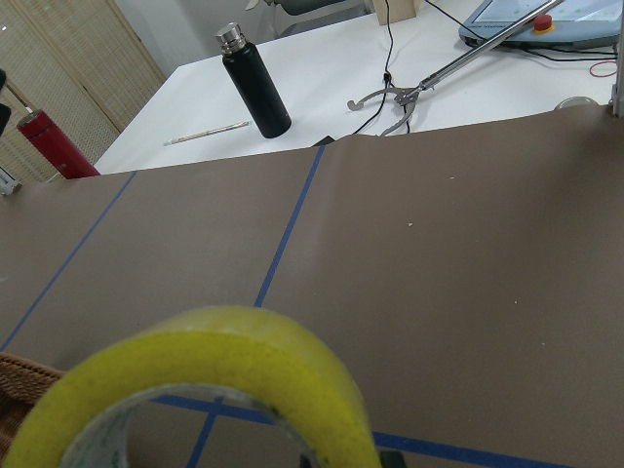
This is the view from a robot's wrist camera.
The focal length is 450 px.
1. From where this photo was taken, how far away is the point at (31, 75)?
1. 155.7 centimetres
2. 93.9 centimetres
1.
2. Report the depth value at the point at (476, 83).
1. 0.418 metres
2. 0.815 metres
2.
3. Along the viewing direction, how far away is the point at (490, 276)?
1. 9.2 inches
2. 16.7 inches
2.
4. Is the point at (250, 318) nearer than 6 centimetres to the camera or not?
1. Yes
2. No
2.
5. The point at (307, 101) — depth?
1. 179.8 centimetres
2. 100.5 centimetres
2.
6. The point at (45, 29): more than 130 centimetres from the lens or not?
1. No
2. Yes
2.
